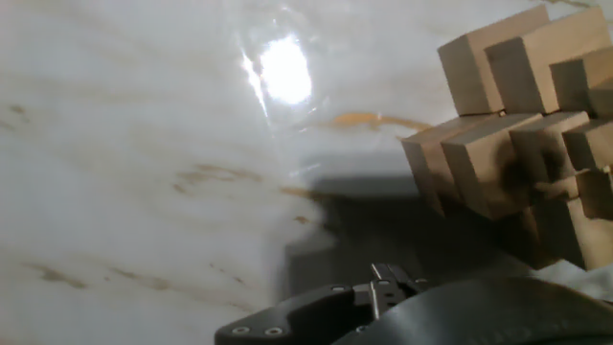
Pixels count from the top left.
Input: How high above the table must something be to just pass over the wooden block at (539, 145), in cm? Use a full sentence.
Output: Measured up from the table, the highest point of the wooden block at (539, 145) is at 14.0 centimetres.
